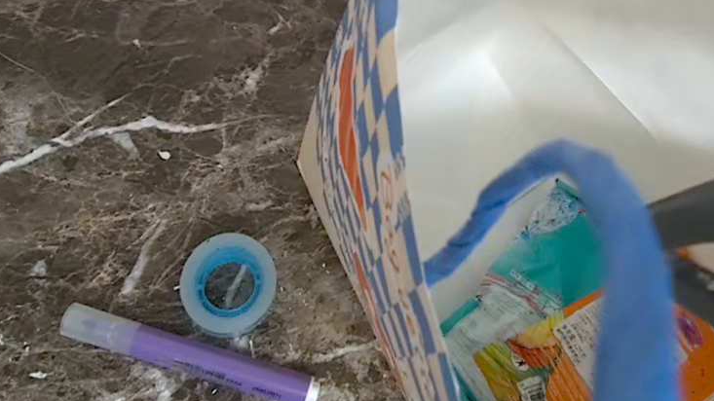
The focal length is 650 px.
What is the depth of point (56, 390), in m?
0.325
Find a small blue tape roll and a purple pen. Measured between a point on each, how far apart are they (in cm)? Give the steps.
Small blue tape roll: pixel (239, 251), depth: about 35.4 cm
Purple pen: pixel (161, 348), depth: about 33.1 cm
Offset across the image: about 5.3 cm
Depth offset = 35.4 - 33.1 = 2.3 cm
Total distance = sqrt(offset across the image^2 + depth offset^2) = sqrt(5.3^2 + 2.3^2) = 5.8 cm
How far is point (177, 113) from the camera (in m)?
0.393
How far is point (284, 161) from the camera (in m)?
0.396
